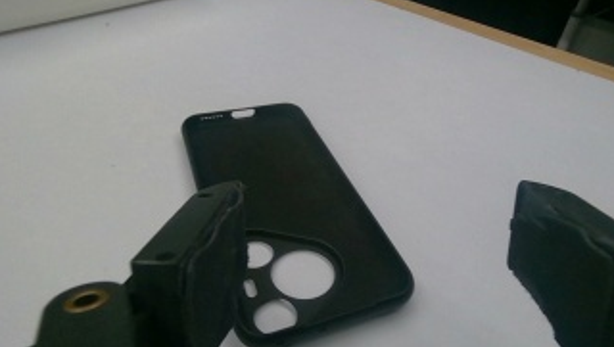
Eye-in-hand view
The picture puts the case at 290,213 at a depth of 0.218 m.
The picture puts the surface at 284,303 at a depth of 0.178 m.
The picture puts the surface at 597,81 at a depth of 0.363 m.
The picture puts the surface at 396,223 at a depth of 0.218 m.
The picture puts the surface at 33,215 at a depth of 0.212 m.
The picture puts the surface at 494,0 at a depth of 1.646 m.
